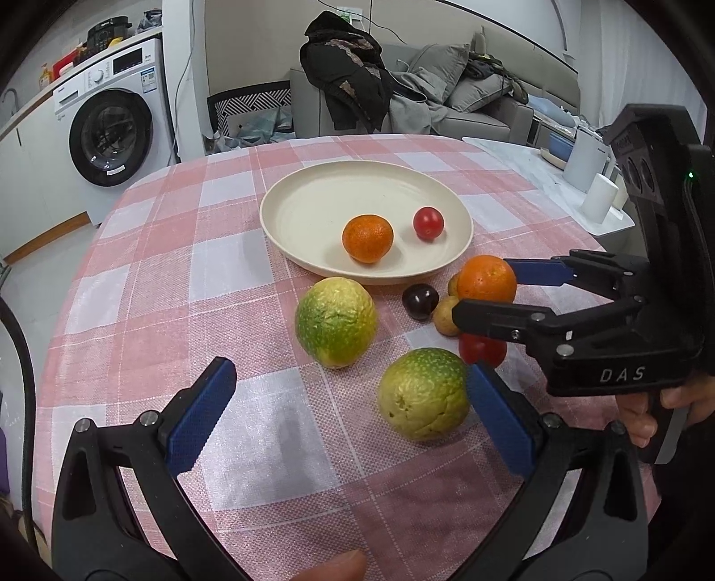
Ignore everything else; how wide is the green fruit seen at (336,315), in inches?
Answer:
The real width of the green fruit seen at (336,315) is roughly 1.8 inches.
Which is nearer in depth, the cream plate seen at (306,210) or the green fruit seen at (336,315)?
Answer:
Between the cream plate seen at (306,210) and the green fruit seen at (336,315), the one closer to the camera is the green fruit.
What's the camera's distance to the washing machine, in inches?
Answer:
The washing machine appears at a camera distance of 32.3 inches.
